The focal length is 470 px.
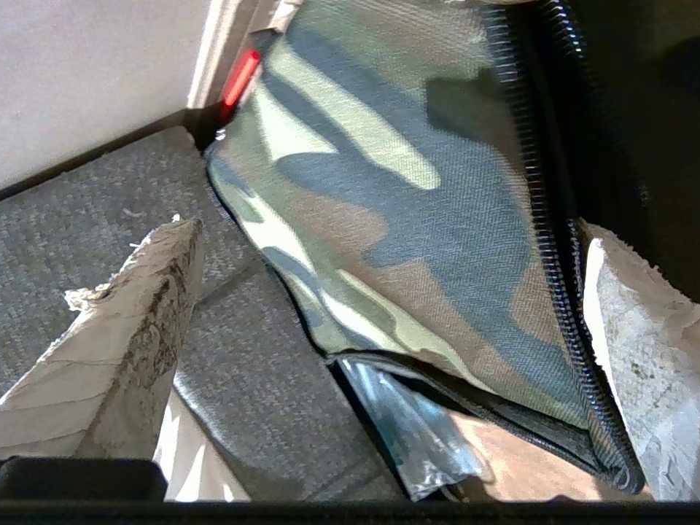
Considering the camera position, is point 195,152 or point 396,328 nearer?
point 396,328

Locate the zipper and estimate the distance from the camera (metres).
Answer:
(550, 240), 0.133 metres

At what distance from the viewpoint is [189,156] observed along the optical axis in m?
0.686

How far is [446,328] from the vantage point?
206 millimetres

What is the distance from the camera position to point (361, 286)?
0.824 ft

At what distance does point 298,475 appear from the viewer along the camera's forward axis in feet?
2.483

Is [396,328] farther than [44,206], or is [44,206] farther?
[44,206]

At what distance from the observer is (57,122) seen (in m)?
0.506

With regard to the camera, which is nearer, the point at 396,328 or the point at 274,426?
the point at 396,328

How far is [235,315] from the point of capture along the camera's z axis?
2.398ft

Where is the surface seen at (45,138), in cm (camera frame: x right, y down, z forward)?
(-35.1, -14.2, 53.1)

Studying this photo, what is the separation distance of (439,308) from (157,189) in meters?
0.574

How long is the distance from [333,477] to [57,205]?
0.589 m

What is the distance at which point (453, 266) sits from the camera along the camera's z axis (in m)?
0.179

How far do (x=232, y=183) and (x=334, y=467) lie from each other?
0.619m

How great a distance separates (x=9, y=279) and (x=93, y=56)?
334 mm

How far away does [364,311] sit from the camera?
0.885ft

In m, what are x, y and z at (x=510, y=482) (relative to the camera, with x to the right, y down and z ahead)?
(0.228, 0.314, 0.667)
